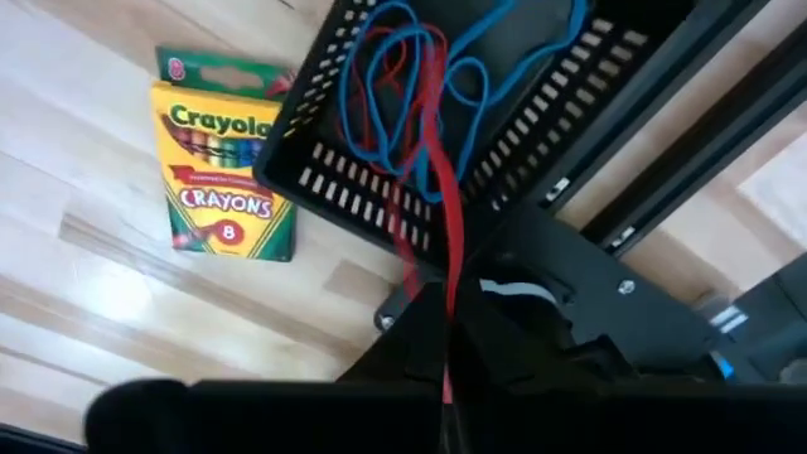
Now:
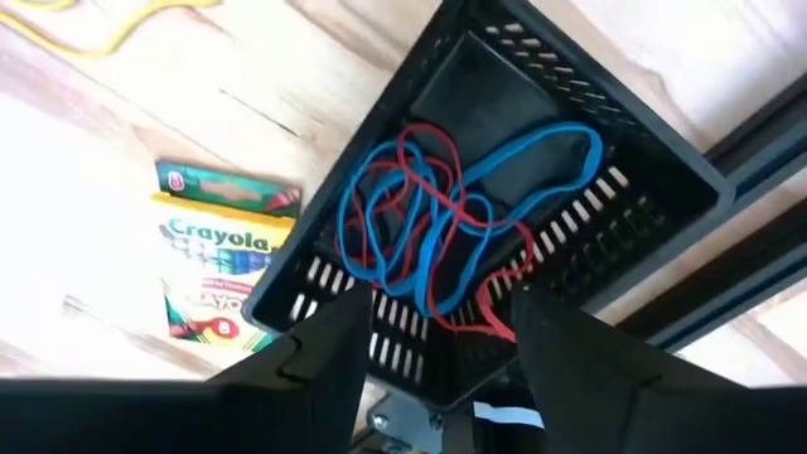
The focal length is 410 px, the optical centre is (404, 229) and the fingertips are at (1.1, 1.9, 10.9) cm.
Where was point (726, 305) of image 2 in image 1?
[704, 165]
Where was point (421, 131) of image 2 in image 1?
out of view
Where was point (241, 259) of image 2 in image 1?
[245, 148]
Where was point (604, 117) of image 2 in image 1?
out of view
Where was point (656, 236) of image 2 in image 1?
[640, 56]
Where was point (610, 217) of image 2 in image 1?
[597, 59]
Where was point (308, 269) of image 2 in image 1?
[312, 150]
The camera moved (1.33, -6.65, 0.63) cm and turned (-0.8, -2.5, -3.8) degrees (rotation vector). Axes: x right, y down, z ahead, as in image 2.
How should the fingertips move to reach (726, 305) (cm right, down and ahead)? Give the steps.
In image 1: (704, 165)
Lens distortion: small
Corrected for the turn = (704, 165) rotated by (0.8, 2.5, 3.8) degrees = (737, 178)
Shift in y = 178 - 305 = -127 px
Pixels from centre = 178 - 229 = -51 px
Depth = (focal length · move down - pixels from centre · move ahead) / shift = (410 · (-6.65) - (-51) · 0.63) / (-127) = (-2726.5 - (-32.13)) / (-127) = -2694.37 / (-127) = 21.2 cm
Right of the camera ≈ 16.9 cm
Down from the camera ≈ 4.0 cm
From the fingertips = (right, down, depth) - fingertips = (16.9, 4.0, 21.2) - (1.1, 1.9, 10.9) = (15.8, 2.1, 10.3) cm
Between the fingers? no
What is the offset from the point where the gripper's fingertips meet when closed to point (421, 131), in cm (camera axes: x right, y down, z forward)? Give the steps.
In image 1: out of view, so can't triangulate
Estimated depth ≈ 17.9 cm
Right of the camera = (x - centre x) · depth / focal length = (421 - 404) · 17.9 / 410 = 0.7 cm
Down from the camera = (y - centre y) · depth / focal length = (131 - 229) · 17.9 / 410 = -4.3 cm
From the fingertips = (right, down, depth) - fingertips = (0.7, -4.3, 17.9) - (1.1, 1.9, 10.9) = (-0.4, -6.2, 7.0) cm
Between the fingers? no
